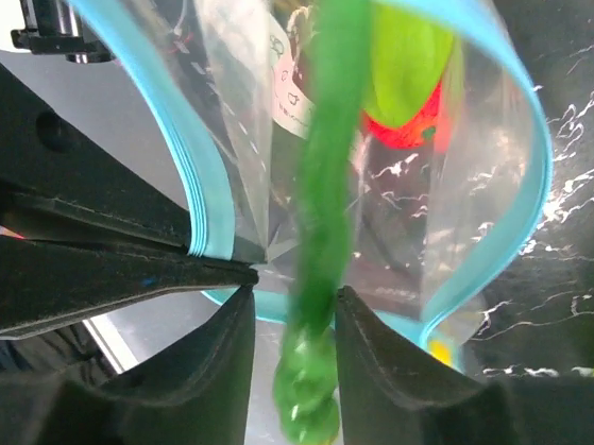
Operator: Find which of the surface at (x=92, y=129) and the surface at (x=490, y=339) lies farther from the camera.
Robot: surface at (x=92, y=129)
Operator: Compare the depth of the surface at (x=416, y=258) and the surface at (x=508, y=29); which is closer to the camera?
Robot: surface at (x=508, y=29)
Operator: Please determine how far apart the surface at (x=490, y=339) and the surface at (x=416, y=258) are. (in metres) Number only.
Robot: 0.09
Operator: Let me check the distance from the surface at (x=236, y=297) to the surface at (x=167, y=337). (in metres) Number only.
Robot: 0.04
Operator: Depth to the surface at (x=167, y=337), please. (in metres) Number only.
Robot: 0.10
